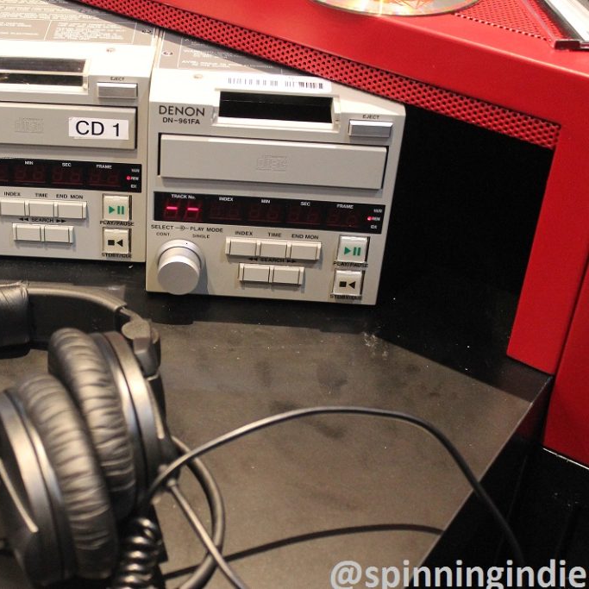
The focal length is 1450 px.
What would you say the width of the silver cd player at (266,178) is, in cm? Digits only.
16.2

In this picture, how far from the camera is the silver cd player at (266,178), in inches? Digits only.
34.5

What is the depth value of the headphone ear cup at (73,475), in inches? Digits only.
26.7

